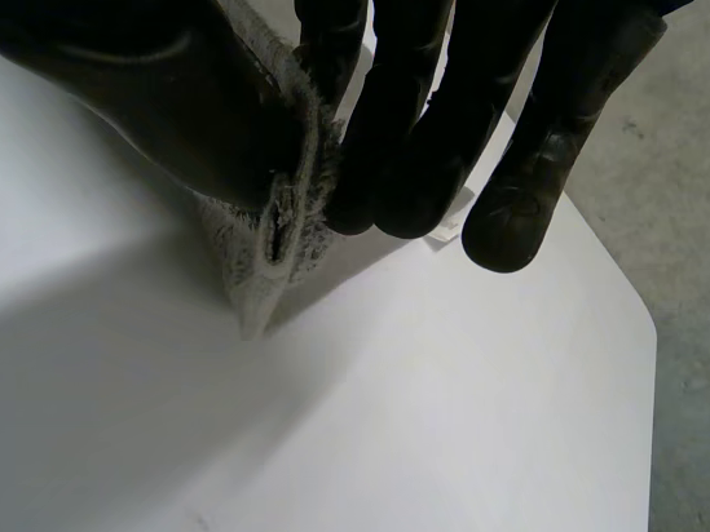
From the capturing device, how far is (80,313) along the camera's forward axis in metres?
0.174

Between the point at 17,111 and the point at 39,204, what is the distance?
4.3cm

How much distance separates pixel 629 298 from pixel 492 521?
0.477 meters

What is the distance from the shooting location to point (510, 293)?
1.339 ft

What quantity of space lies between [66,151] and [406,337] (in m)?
0.191

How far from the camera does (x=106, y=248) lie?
0.192 metres

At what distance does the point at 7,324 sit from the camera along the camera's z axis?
15.7 cm

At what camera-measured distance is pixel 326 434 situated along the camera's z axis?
0.219 m

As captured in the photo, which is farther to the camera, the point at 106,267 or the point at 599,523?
the point at 599,523

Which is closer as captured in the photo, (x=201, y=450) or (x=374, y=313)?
(x=201, y=450)

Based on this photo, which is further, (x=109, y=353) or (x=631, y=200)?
(x=631, y=200)

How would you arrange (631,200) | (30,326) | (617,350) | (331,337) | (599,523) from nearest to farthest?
1. (30,326)
2. (331,337)
3. (599,523)
4. (617,350)
5. (631,200)

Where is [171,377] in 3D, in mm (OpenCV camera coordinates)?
(-68, 41, 185)

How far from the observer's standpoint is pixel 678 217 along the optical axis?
0.639m

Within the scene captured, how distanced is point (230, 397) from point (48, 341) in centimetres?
6.8

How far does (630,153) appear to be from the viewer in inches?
25.23

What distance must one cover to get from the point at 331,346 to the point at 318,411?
0.116ft

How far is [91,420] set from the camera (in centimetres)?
16.1

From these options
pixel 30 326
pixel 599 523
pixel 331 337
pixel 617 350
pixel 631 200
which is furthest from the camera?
pixel 631 200

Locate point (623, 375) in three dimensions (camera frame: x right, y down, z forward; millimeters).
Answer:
(264, 108, 503)

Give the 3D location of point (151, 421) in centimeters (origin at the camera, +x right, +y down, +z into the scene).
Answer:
(-7.0, 5.4, 17.3)

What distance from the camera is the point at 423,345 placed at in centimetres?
29.7

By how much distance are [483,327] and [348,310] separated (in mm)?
127
